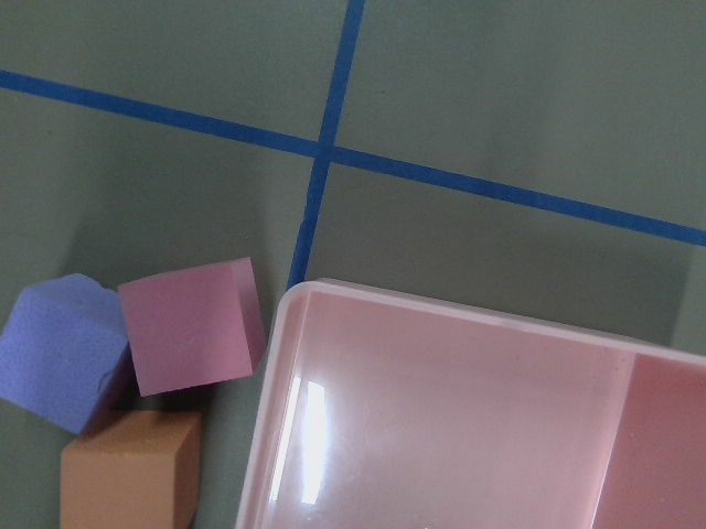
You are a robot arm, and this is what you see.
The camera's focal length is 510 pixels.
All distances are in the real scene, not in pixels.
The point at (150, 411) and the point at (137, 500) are six centimetres apart.
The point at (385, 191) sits thirty-two centimetres from the camera.
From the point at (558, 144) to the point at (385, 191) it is eleven centimetres.
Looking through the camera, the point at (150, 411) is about thirty-two centimetres away.
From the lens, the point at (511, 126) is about thirty-two centimetres away.
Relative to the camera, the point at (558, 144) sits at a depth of thirty-two centimetres.
